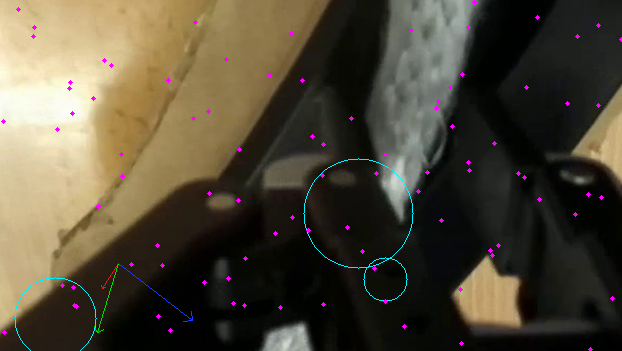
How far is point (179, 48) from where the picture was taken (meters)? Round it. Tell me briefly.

Point (179, 48) is at a depth of 0.26 m.

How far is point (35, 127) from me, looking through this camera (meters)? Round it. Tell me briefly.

The z-distance from the camera to point (35, 127) is 0.27 m.

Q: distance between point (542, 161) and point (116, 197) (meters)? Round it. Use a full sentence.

The direct distance between point (542, 161) and point (116, 197) works out to 0.14 m.

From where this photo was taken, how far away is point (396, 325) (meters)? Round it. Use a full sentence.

From where the picture was taken, point (396, 325) is about 0.09 m away.

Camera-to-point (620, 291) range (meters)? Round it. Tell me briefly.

In camera coordinates, point (620, 291) has a depth of 0.09 m.

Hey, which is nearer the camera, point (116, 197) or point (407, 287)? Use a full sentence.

Looking at point (116, 197) and point (407, 287), what sits nearer the lens is point (407, 287).

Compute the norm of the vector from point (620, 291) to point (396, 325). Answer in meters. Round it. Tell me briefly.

The straight-line distance between point (620, 291) and point (396, 325) is 0.03 m.

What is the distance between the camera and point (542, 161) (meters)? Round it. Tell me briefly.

The image puts point (542, 161) at a depth of 0.14 m.

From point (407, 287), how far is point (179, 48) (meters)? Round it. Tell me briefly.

The straight-line distance between point (407, 287) and point (179, 48) is 0.19 m.

